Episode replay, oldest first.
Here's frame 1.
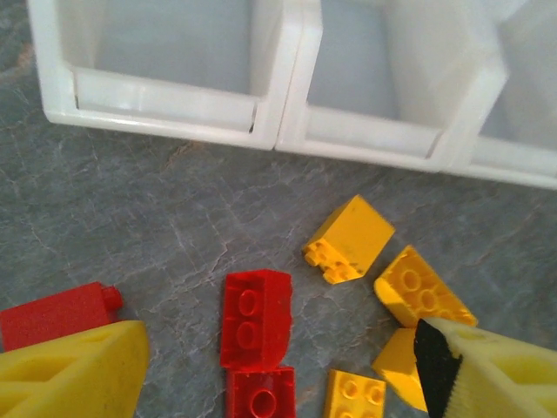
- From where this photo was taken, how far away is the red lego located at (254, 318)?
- 0.172 m.
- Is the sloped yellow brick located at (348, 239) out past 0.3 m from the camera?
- No.
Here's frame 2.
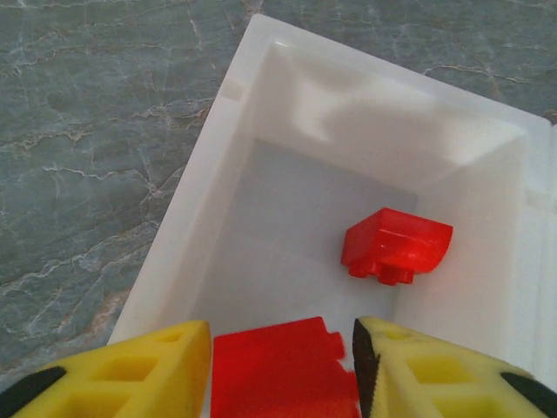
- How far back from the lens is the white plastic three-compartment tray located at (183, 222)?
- 0.101 m.
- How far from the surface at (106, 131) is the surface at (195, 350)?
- 0.148 m.
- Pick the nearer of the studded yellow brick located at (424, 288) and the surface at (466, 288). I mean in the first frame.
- The studded yellow brick located at (424, 288).
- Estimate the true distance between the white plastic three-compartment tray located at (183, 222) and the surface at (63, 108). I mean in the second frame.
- 0.138 m.
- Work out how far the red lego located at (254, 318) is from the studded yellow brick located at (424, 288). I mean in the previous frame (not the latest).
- 0.111 m.
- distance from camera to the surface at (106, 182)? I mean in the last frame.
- 0.180 m.
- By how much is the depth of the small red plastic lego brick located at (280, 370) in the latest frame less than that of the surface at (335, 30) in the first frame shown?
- 0.184 m.
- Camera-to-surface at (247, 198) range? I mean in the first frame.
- 0.218 m.
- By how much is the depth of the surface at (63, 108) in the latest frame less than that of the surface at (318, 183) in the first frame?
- 0.049 m.
